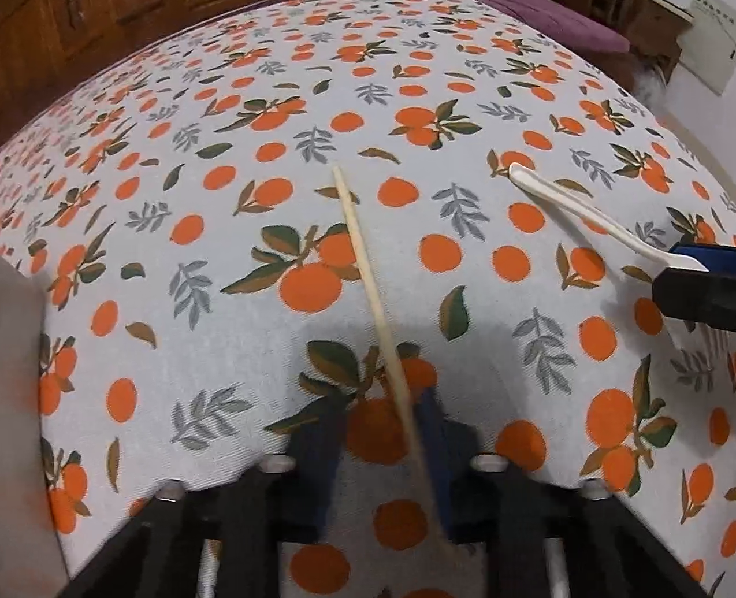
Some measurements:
Prompt: Which of these is closer to the viewer: pixel 164,136 or pixel 538,349?
Response: Of pixel 164,136 and pixel 538,349, the shallower in depth is pixel 538,349.

Prompt: pixel 476,241 further from lens than pixel 366,547
Answer yes or no.
Response: Yes

Prompt: Please tell me the depth of pixel 277,131 as seen from the camera. In inches, please.
Response: Pixel 277,131 sits 8.2 in from the camera.

Prompt: Based on this photo, what's the distance between pixel 476,241 and pixel 164,136, in inches?
Response: The distance of pixel 476,241 from pixel 164,136 is about 9.6 in.

Prompt: distance from camera to pixel 603,147, in inches?
Response: Pixel 603,147 lies at roughly 7.8 in from the camera.

